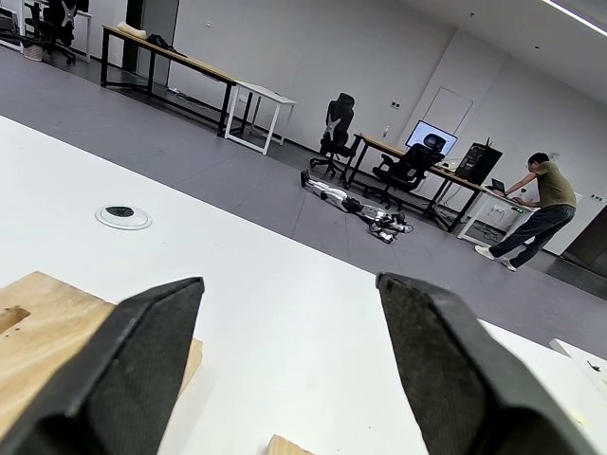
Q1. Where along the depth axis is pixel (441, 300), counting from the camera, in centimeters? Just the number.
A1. 6.9

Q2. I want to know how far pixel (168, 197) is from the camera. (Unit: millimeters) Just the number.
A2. 398

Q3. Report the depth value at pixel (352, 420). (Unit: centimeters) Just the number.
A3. 22.6

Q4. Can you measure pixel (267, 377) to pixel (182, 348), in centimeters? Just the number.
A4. 16.1

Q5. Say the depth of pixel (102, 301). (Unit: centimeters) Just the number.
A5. 19.8

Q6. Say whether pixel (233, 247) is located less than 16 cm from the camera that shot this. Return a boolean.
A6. False

